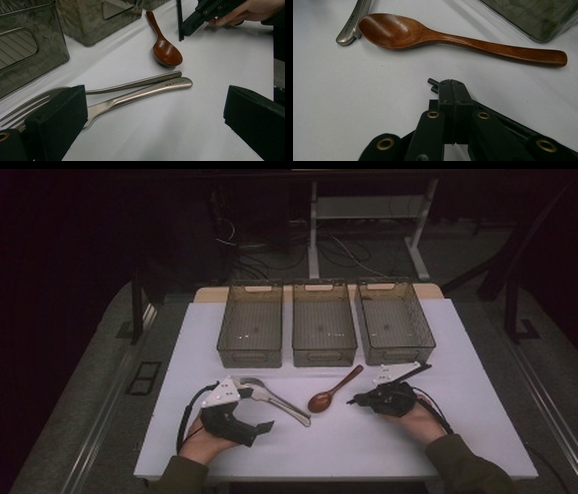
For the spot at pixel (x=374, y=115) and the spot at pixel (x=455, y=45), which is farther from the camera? the spot at pixel (x=455, y=45)
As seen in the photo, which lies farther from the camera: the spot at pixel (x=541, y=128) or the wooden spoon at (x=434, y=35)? the wooden spoon at (x=434, y=35)
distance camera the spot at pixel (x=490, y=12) about 15.2 centimeters
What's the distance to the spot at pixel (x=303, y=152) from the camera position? about 10.4 centimeters
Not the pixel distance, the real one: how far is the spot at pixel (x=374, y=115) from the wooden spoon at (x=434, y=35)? about 8.3 centimeters
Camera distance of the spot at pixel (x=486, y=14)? about 15.2 centimeters
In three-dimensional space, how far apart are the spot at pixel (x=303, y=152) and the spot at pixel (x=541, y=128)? about 16.6 centimeters
